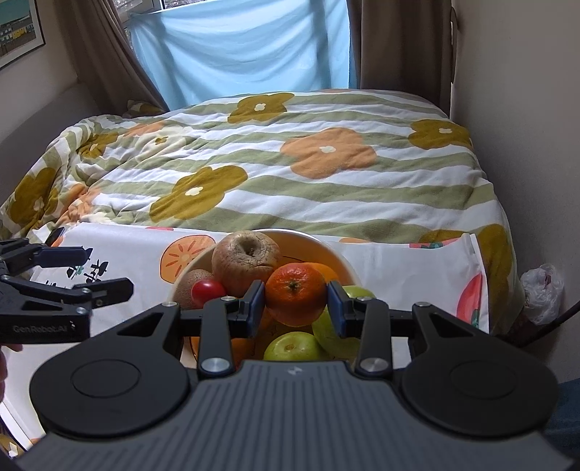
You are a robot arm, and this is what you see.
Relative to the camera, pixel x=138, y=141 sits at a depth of 40.3 inches.
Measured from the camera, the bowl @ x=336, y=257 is 10.5 inches away.
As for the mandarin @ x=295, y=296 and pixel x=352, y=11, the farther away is pixel x=352, y=11.
